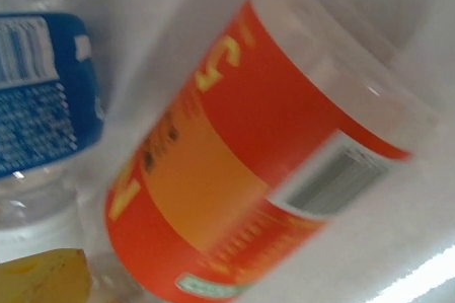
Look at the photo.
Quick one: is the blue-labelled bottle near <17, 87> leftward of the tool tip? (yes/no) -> yes
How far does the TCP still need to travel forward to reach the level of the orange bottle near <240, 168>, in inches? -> 0.2 inches
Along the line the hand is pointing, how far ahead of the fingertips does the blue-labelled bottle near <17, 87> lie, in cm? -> 3.5 centimetres
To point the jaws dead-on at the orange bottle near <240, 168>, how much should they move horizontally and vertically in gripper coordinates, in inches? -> left 0.3 inches; up 1.0 inches
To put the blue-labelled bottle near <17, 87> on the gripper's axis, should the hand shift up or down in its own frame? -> up
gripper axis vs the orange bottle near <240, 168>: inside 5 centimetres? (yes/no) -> yes
